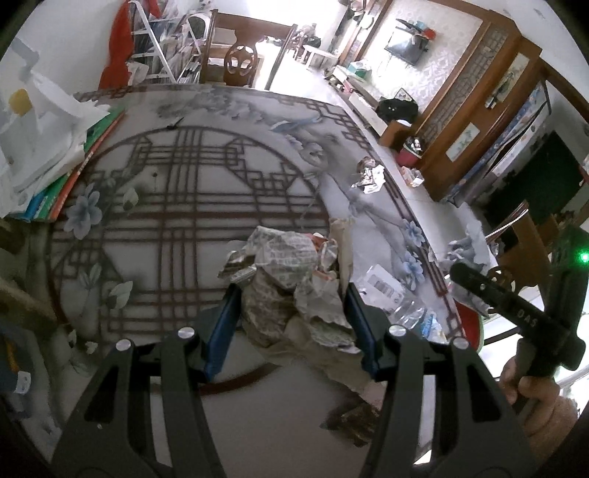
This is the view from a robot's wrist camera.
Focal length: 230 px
Out of the point at (404,258) and the point at (212,257), the one further from the camera is the point at (404,258).
The depth of the point at (355,181) is 39.4 cm.
In the real scene, the point at (355,181) and the point at (384,238) are separated by 11.7 cm, point to point.
Between the point at (409,152) and the point at (458,266), the greater distance from the camera belongs to the point at (409,152).
